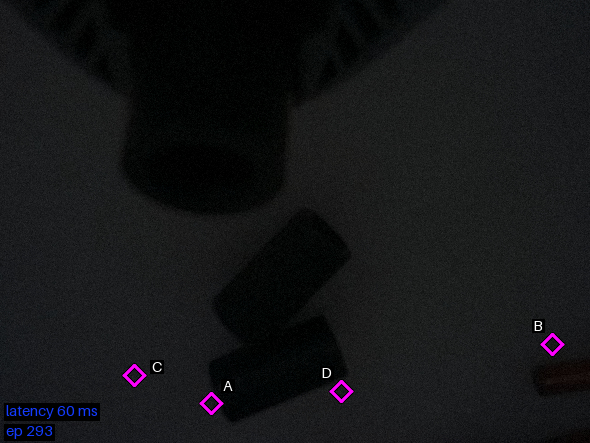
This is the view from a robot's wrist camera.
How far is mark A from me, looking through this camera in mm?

211 millimetres

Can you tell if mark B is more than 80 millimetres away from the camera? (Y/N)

Y

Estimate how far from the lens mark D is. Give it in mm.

205 millimetres

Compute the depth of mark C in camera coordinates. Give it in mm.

223 millimetres

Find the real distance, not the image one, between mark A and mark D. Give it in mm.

66 millimetres

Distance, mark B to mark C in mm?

213 millimetres

